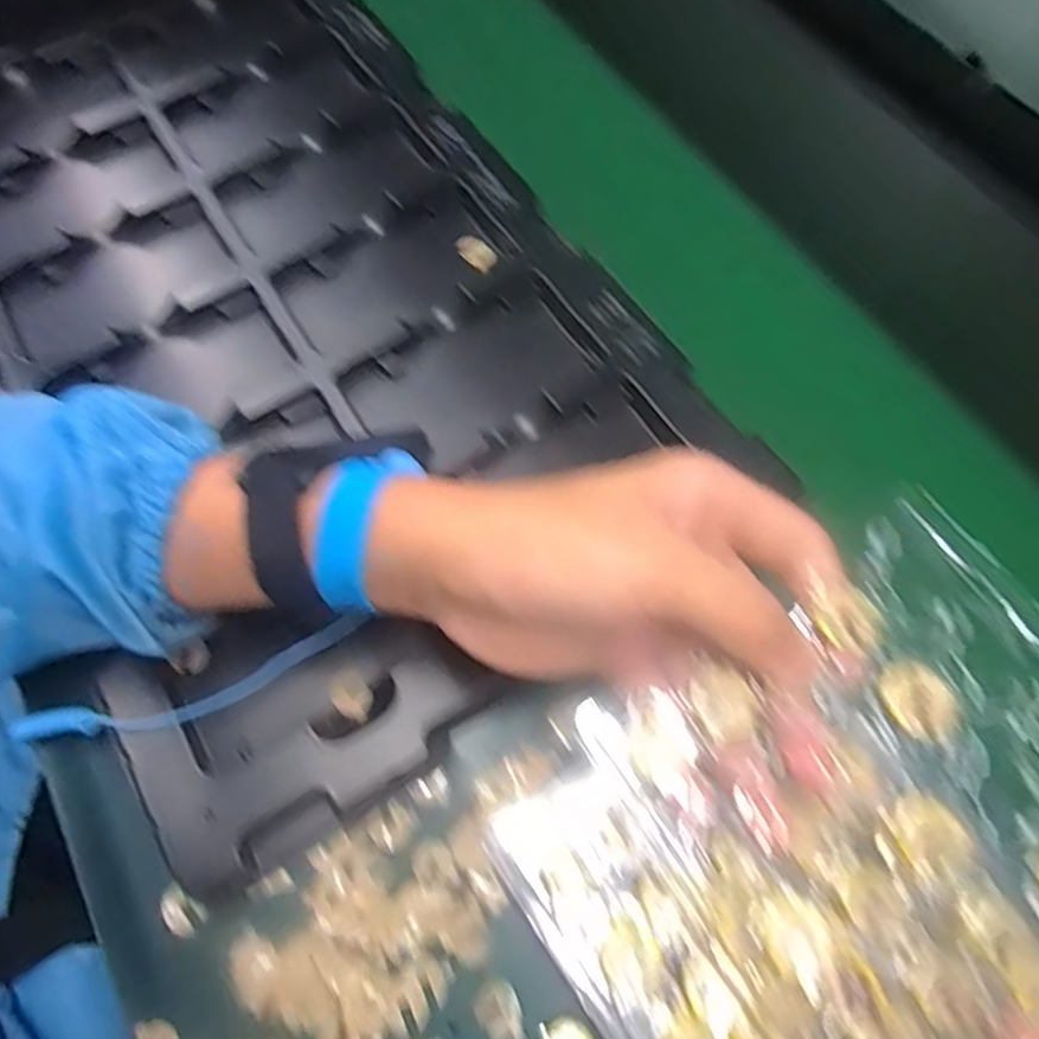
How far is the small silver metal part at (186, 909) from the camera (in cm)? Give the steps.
Endpoints: (161, 895), (202, 928)
Real size: about 2.2 cm
Apparent size = sqrt((202 - 161)^2 + (928 - 895)^2) = 53 px
Focal length: about 750 px
Depth = focal length * real size / apparent size = 750 * 2.2 / 53 = 31.1 cm
